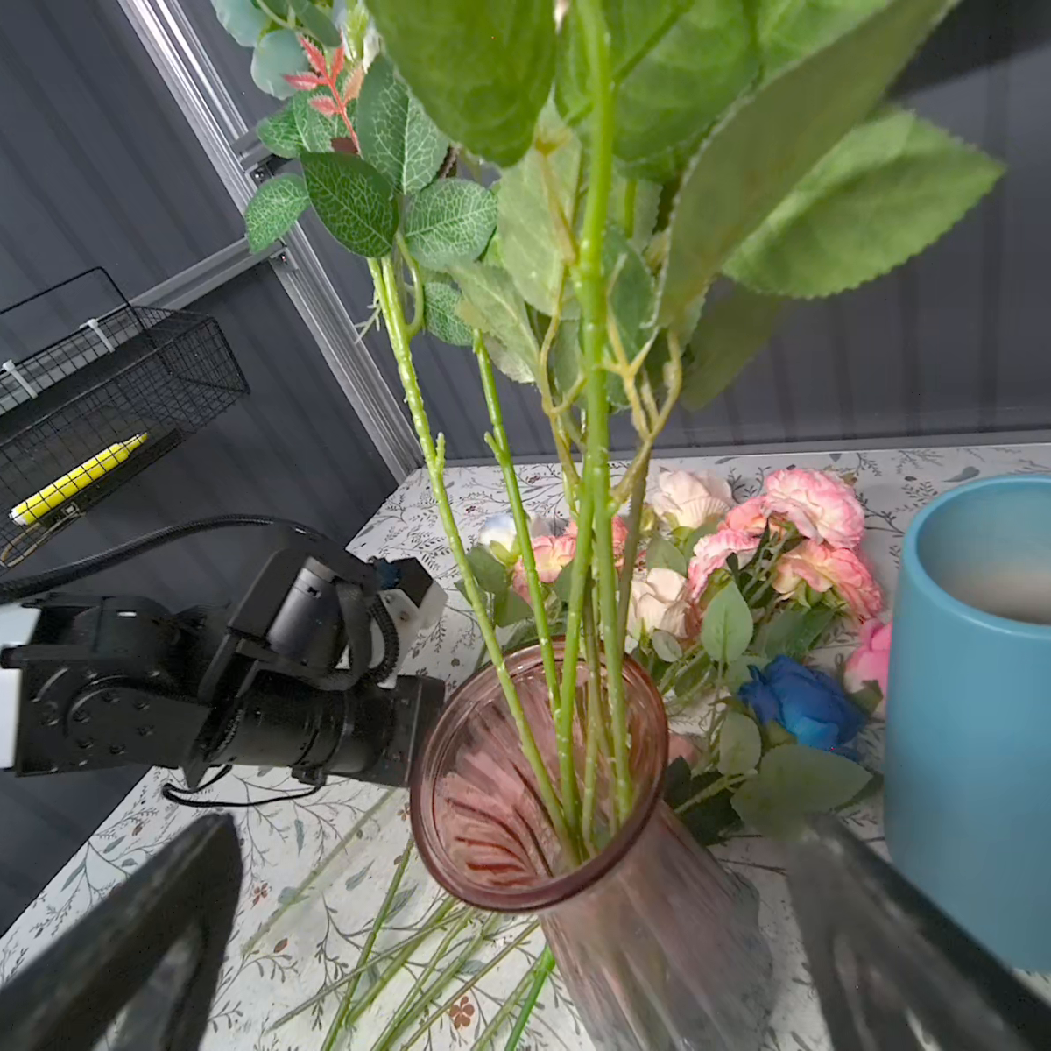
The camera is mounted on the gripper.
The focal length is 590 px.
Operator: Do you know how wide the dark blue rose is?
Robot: 0.042 m
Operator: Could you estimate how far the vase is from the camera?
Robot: 0.236 m
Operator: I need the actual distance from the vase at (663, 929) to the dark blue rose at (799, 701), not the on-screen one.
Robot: 0.165 m
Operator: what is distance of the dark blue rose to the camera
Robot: 0.350 m
